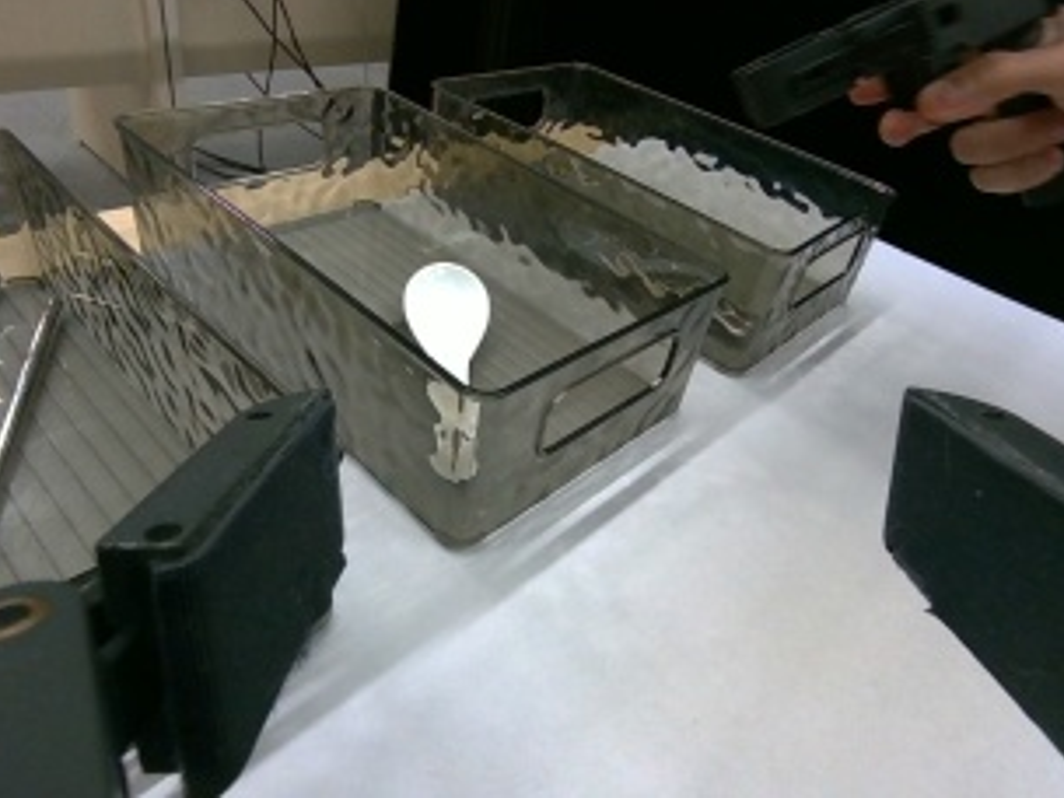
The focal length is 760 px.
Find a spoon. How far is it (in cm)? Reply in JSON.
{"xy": [446, 299], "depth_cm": 37.8}
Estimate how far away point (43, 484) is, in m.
0.270
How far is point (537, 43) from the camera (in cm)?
141.9
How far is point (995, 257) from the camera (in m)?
0.876
